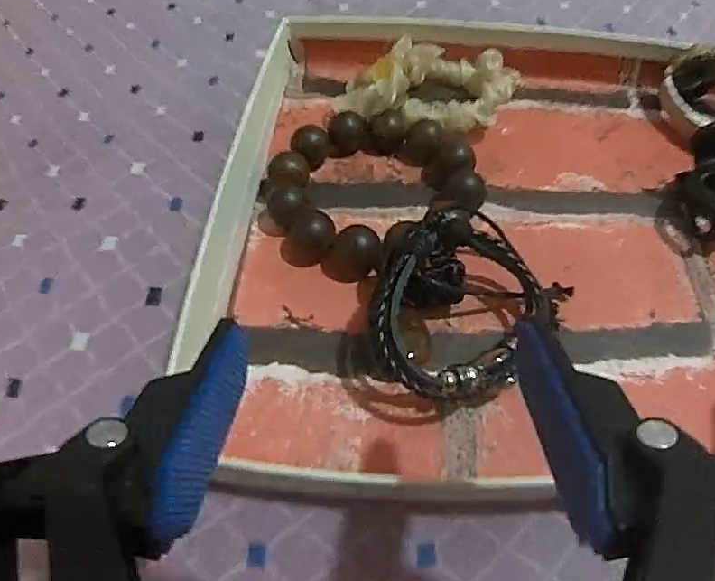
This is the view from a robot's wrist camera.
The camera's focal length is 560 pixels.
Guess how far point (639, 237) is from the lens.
Its depth is about 23.5 cm.

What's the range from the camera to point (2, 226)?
It's roughly 24.7 cm from the lens.

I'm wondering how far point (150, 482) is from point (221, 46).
Around 32.4 cm.

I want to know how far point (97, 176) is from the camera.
Roughly 26.7 cm from the viewpoint.

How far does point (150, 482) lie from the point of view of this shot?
Depth: 7.5 cm.

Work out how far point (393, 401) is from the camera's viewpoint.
Roughly 20.0 cm.

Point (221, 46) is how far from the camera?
Point (221, 46) sits about 33.3 cm away.

